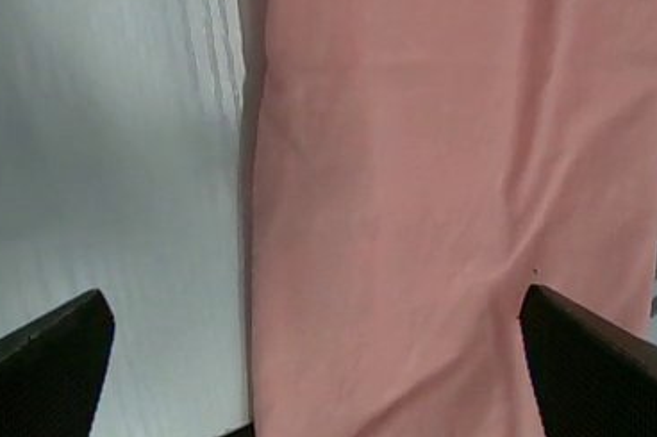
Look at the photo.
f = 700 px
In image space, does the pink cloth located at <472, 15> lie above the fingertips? Yes.
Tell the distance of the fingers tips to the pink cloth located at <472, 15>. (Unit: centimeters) Around 11.1 cm.
